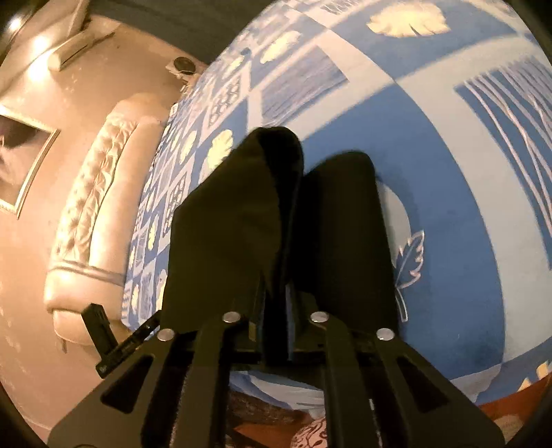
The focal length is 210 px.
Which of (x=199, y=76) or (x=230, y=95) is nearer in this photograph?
(x=230, y=95)

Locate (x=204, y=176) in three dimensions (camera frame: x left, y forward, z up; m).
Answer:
(0.154, 0.425, 0.099)

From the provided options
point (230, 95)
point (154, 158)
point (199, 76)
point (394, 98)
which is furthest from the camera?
point (199, 76)

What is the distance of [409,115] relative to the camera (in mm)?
139

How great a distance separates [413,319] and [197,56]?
3.31 m

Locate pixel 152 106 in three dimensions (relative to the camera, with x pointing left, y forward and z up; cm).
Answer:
(109.1, 142.5, 103.1)

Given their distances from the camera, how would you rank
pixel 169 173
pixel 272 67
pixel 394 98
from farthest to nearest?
pixel 169 173 → pixel 272 67 → pixel 394 98

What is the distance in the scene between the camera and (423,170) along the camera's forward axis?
0.409 ft

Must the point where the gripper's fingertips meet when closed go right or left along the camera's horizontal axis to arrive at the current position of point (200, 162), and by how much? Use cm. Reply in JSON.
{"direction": "left", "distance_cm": 18.7}

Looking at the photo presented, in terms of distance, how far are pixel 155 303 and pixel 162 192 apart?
452 mm

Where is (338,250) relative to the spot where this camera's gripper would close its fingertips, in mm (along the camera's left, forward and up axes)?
(-41, 11, 18)

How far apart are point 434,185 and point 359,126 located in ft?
0.31

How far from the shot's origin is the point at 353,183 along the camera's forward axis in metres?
0.15

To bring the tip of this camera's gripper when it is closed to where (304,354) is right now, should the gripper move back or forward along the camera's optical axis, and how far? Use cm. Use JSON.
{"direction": "back", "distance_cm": 6.5}

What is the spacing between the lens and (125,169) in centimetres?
118.3

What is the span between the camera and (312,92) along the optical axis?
24.2cm

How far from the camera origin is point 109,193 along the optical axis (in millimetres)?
1072

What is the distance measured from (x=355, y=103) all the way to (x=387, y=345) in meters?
0.21

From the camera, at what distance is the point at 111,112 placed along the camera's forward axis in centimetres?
126.0

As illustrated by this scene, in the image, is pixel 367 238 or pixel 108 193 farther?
pixel 108 193

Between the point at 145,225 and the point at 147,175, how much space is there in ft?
1.90

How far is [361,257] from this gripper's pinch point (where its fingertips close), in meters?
0.06

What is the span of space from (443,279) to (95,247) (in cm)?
142.5

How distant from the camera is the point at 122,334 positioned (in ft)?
2.73

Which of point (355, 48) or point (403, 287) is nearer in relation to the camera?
point (403, 287)

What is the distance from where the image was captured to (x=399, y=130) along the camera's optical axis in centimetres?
14.5

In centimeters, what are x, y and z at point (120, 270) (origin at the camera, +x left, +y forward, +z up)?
(90.6, 96.4, -27.2)
